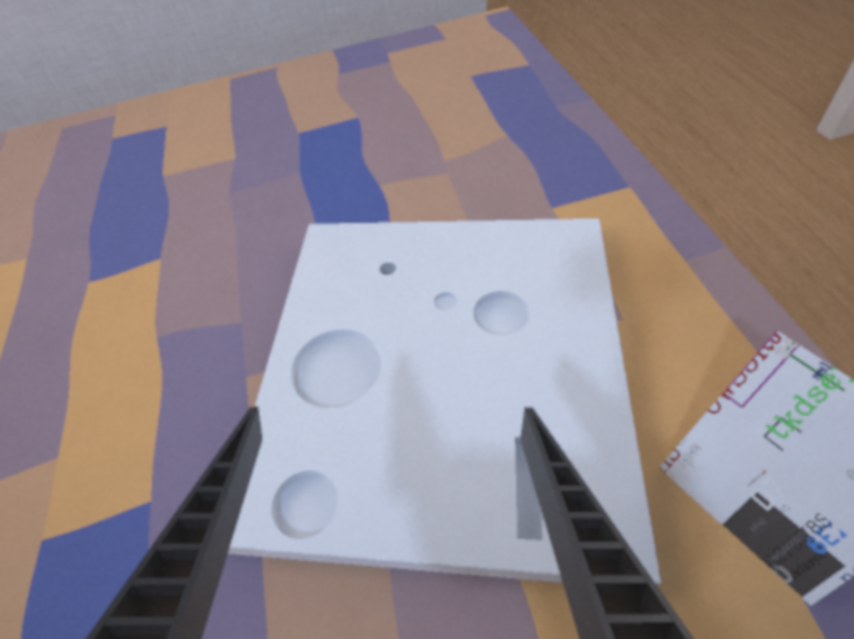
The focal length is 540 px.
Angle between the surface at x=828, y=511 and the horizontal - 62°
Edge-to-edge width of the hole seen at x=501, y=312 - 0.03 m
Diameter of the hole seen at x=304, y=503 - 0.03 m
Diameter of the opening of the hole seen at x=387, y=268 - 0.01 m
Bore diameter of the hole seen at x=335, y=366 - 0.05 m
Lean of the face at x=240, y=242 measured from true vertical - 90°
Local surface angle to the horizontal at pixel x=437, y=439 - 0°
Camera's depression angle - 53°
